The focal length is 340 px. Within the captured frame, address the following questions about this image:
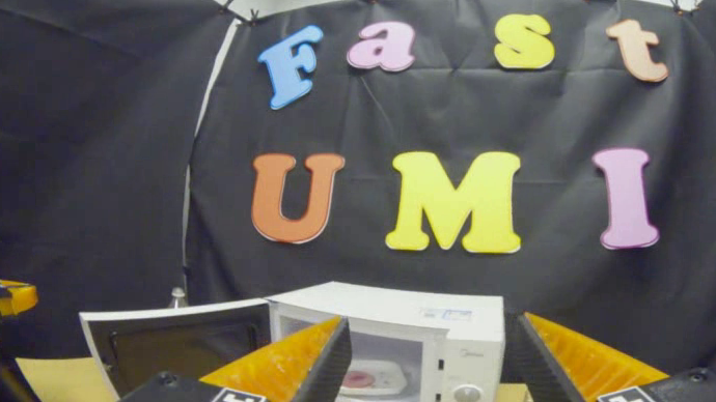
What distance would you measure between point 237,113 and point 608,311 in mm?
1350

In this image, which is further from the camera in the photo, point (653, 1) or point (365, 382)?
point (653, 1)

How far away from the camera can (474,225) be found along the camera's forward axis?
801 millimetres

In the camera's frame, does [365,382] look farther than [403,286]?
No

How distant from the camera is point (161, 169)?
3.273ft

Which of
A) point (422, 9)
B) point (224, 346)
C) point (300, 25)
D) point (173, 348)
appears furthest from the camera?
point (300, 25)

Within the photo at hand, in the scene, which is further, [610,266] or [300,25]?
[300,25]

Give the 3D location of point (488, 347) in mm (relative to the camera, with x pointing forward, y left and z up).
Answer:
(383, -165, -228)

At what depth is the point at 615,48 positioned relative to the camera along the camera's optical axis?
69.9cm

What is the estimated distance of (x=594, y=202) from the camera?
0.679m

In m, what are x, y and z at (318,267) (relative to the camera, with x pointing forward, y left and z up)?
(0.921, 0.116, -0.213)

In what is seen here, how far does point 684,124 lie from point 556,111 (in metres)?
0.425

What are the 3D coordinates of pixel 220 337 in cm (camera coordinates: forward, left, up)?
(45.6, 22.7, -24.1)

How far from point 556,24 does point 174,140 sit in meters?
1.365

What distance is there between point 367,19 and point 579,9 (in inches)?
29.88

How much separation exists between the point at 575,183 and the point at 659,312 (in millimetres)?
481

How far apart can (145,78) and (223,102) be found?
0.338 m

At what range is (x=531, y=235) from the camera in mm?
739

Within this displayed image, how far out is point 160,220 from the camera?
0.994 metres

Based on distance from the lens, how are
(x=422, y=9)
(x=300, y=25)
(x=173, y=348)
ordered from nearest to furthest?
(x=173, y=348) < (x=422, y=9) < (x=300, y=25)

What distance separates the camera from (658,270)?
0.577 m

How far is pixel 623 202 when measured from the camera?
638mm

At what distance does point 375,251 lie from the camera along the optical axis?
2.883 ft
